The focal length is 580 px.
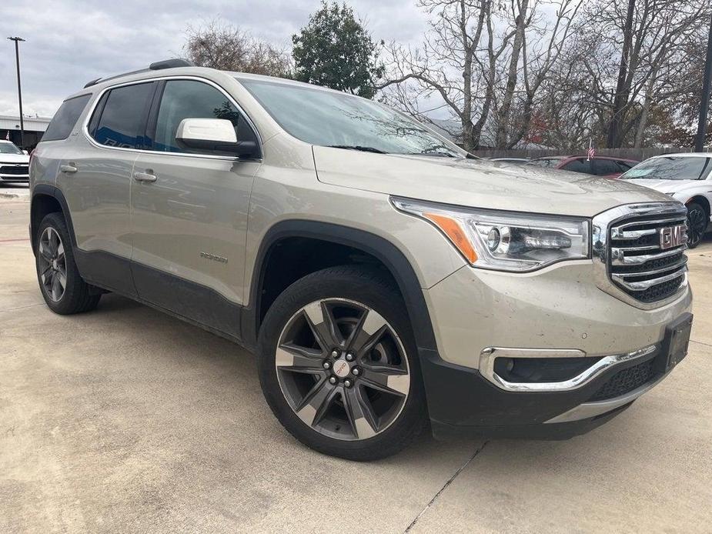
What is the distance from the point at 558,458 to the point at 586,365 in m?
0.77

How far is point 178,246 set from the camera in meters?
3.12

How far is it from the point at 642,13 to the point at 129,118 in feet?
67.0

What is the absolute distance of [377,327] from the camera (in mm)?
2293

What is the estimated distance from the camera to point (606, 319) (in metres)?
2.04

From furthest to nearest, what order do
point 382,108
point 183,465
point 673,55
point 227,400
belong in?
point 673,55, point 382,108, point 227,400, point 183,465

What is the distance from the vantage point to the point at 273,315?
8.35 feet

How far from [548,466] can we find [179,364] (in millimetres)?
2208

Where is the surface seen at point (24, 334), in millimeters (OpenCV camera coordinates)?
(-2299, 467, 4035)

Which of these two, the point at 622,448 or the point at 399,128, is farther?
the point at 399,128

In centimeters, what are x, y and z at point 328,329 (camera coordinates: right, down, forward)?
(-12, 26, 243)

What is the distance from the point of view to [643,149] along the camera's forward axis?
19.6 meters

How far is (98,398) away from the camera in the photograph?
304cm

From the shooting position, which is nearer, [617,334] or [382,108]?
[617,334]

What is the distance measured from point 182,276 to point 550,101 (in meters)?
20.4

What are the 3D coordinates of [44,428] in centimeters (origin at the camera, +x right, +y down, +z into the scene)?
(-145, 75, 271)

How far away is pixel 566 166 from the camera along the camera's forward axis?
1329cm

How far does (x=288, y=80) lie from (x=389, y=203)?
69.3 inches

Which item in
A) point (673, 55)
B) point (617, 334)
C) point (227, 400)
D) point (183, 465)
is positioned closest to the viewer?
point (617, 334)

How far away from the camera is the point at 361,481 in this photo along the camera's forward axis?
2.37 metres

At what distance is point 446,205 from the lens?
83.7 inches

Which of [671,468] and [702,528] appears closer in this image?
[702,528]

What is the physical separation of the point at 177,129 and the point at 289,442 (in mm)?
1680
